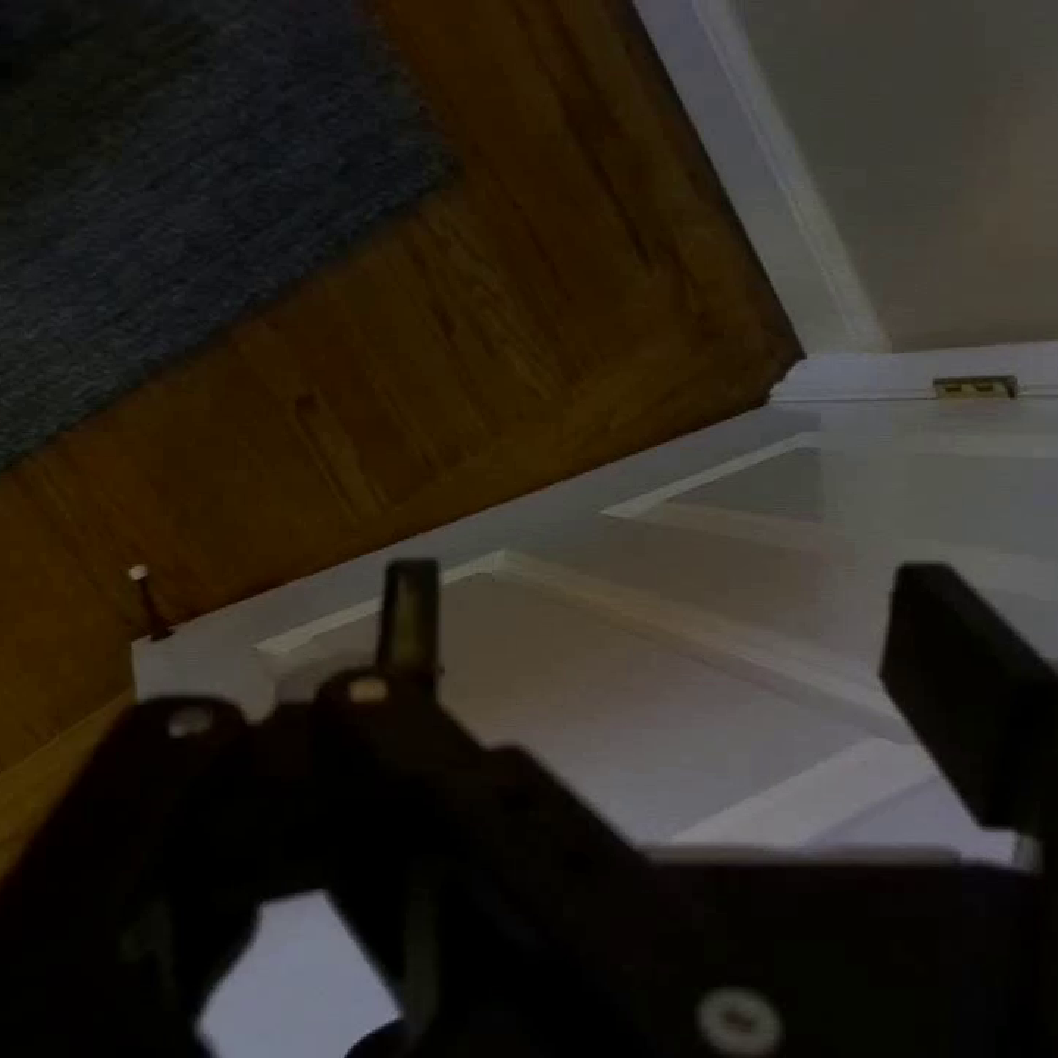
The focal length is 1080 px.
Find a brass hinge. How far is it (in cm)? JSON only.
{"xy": [976, 385], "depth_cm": 106.5}
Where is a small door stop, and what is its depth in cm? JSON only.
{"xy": [146, 601], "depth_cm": 114.6}
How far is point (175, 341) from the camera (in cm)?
112.6
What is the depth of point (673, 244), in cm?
132.8
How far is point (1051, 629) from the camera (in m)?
0.653
